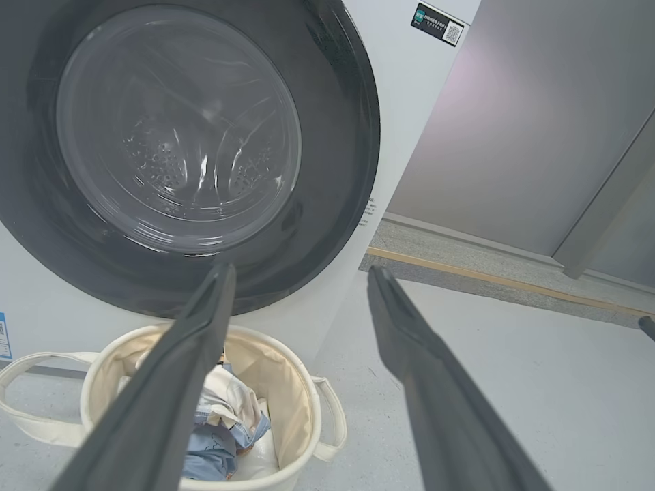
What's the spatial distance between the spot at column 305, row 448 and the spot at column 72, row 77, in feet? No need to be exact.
2 ft.
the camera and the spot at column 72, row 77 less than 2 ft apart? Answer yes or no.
Yes.
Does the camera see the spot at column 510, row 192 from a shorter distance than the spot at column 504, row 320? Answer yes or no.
No.
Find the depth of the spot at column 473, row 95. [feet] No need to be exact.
4 ft.
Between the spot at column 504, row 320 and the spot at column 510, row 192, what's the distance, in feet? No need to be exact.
2 ft.
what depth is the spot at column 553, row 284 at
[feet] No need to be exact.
5 ft.
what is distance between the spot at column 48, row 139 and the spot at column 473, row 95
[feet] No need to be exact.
5 ft.
